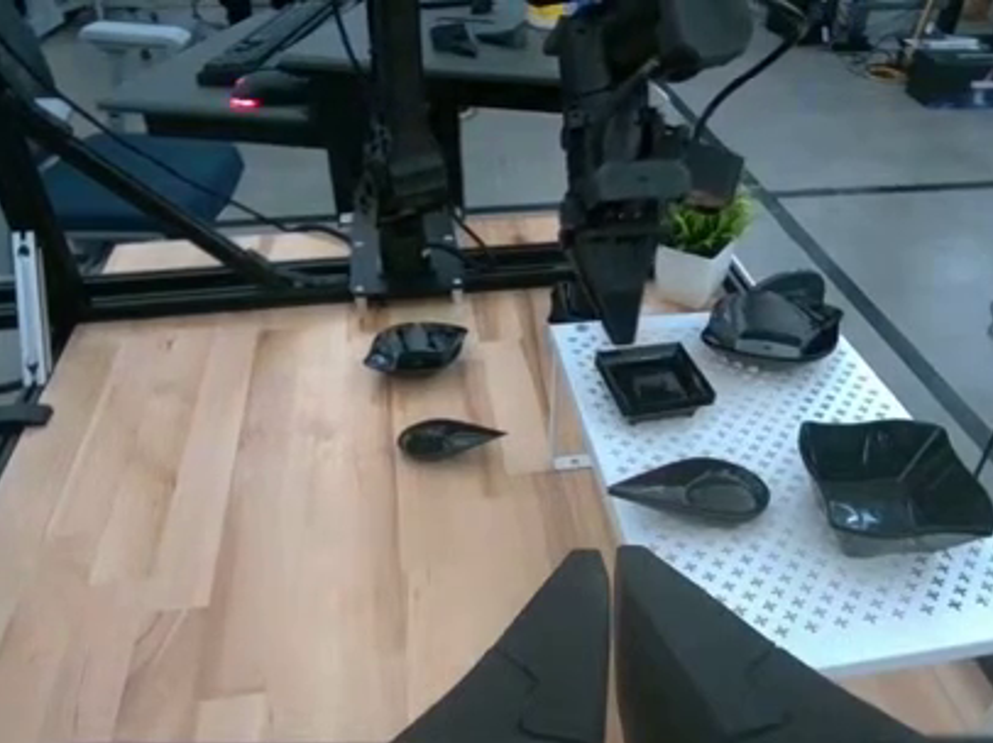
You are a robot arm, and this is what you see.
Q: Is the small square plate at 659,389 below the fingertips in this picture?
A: no
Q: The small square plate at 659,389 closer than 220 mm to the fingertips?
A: no
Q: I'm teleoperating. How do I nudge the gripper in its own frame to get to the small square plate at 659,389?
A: right by 69 mm, down by 95 mm, forward by 410 mm
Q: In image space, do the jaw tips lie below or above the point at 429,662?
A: above
